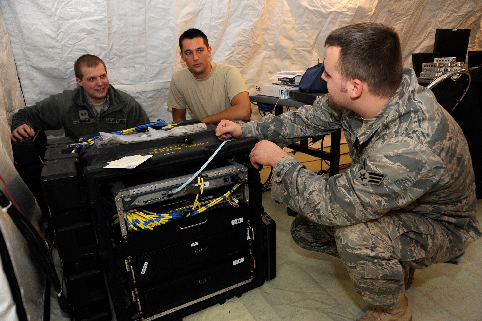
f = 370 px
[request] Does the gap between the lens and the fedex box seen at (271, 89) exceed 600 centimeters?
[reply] no
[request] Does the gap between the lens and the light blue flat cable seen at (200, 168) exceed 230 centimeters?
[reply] no
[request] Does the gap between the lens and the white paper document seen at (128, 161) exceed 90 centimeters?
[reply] yes
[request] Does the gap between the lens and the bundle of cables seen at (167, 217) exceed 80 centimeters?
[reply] yes
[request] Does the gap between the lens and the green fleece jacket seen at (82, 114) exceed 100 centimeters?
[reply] yes
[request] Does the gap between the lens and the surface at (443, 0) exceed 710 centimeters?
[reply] no
